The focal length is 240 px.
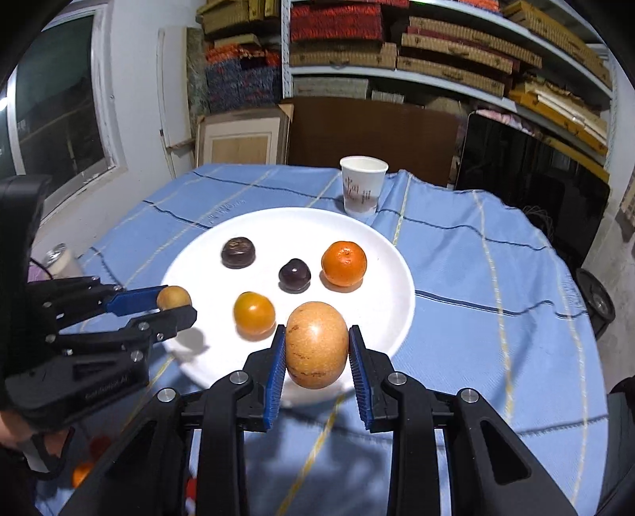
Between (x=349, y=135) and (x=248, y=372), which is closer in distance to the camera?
(x=248, y=372)

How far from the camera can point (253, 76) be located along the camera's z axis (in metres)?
1.055

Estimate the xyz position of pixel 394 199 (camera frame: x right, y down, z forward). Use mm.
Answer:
(136, -128, 413)

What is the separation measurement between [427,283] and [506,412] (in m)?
0.174

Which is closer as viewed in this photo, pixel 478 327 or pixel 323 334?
pixel 323 334

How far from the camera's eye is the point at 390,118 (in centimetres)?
95.3

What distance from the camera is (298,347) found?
4.11 inches

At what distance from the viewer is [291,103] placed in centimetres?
104.6

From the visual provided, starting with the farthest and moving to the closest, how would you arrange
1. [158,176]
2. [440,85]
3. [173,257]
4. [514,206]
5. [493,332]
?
1. [158,176]
2. [514,206]
3. [440,85]
4. [173,257]
5. [493,332]

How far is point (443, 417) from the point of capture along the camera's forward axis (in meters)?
0.063

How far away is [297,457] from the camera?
0.464 feet

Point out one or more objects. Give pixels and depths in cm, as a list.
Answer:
- bigger smooth tan fruit [316,343]: 10.4 cm

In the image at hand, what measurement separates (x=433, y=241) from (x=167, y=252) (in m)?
0.397

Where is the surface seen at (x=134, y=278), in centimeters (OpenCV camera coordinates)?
(-25.9, 1.1, 27.3)

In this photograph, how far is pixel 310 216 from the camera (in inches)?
12.53

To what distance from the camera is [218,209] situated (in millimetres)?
404

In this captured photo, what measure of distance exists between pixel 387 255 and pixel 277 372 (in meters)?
0.205

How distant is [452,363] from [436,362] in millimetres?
18
